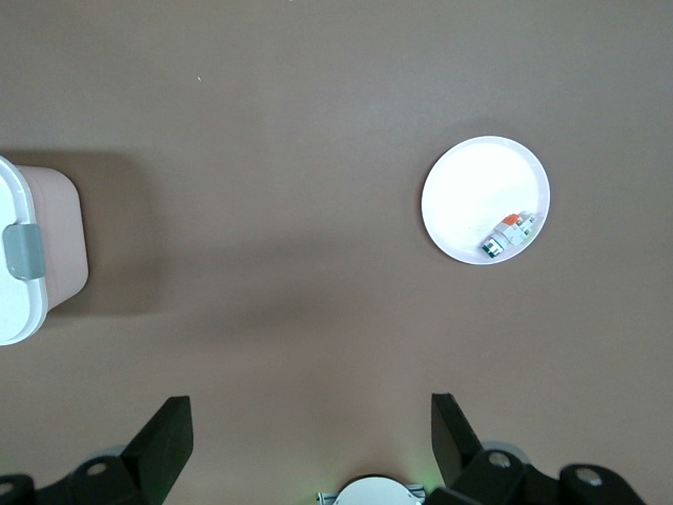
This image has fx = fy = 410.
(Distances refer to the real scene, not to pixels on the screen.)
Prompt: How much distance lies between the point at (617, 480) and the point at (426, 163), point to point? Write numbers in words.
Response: Twenty-one inches

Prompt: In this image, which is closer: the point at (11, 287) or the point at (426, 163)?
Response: The point at (11, 287)

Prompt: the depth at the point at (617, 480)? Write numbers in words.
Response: Four inches

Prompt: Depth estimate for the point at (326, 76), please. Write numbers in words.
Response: Twenty-two inches

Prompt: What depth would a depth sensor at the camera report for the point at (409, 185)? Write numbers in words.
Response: Twenty-four inches

